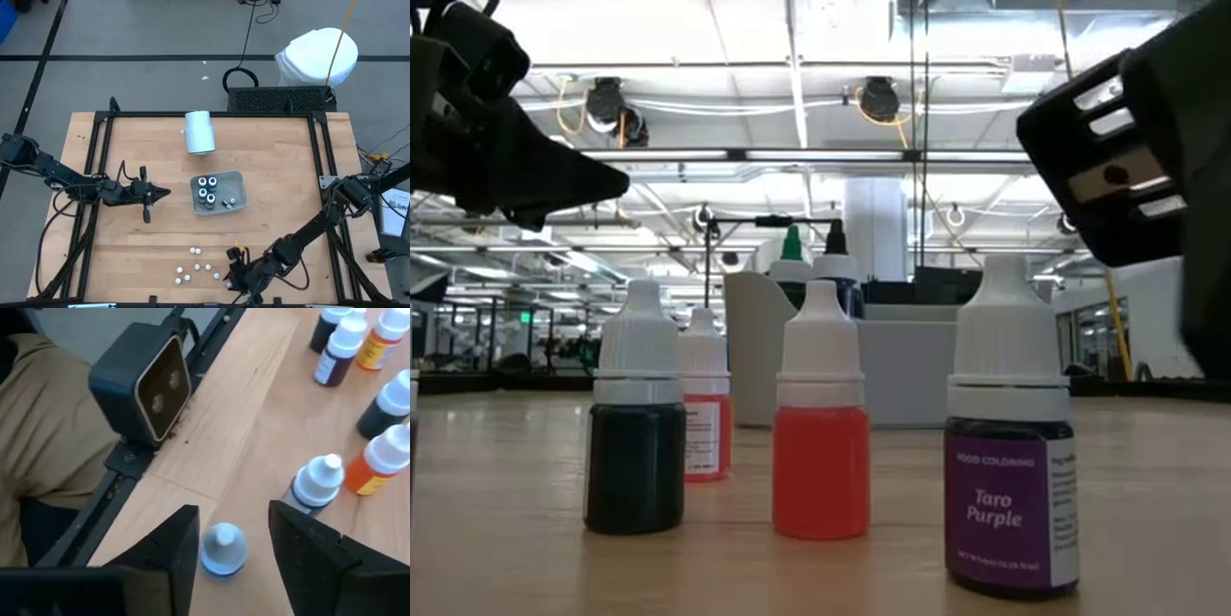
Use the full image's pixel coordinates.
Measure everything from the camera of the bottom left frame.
- Not the length, the width: how wide is the white cap near column 314, row 483? No need to be exact.
- 17 mm
- what's the real distance the white cap near column 314, row 483 to the blue-capped bottle near column 224, row 549
No need to be exact.
- 44 mm
- Give me the depth of the white cap near column 314, row 483. No need to be exact.
- 107 mm
